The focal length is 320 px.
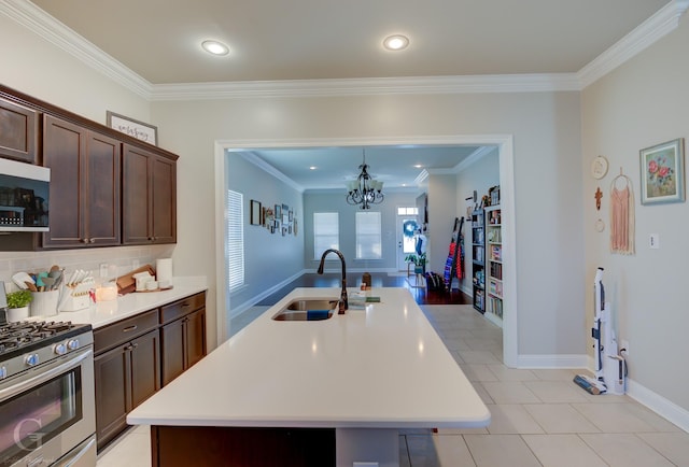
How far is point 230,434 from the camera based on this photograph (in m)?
1.02

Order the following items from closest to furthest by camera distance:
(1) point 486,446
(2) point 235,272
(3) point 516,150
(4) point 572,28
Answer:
(1) point 486,446, (4) point 572,28, (3) point 516,150, (2) point 235,272

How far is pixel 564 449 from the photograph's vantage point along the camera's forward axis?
202 cm

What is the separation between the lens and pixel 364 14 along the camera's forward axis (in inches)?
88.6

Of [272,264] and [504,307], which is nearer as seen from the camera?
[504,307]

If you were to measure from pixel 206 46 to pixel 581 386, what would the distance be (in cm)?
433

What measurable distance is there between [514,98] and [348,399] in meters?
3.39

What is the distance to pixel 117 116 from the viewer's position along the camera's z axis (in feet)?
9.57

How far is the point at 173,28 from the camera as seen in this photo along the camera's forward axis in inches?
93.8

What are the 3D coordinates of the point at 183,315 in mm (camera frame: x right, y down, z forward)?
(-1443, 739, 2850)

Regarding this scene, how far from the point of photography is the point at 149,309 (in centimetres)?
238

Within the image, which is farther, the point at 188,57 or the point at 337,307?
the point at 188,57

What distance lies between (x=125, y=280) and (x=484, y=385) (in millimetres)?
3387

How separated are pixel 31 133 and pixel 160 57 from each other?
1302mm

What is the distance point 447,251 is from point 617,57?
5128mm

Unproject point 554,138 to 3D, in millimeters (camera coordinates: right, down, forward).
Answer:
(2138, -968, 3229)

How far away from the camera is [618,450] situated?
2.01 meters

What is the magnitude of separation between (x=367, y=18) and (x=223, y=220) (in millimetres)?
2253

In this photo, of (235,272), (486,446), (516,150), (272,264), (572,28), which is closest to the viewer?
(486,446)

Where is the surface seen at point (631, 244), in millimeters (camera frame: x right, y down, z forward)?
(2382, 94, 2639)

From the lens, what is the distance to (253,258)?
6219mm

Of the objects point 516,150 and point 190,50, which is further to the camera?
point 516,150

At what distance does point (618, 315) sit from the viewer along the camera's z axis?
2.77 meters
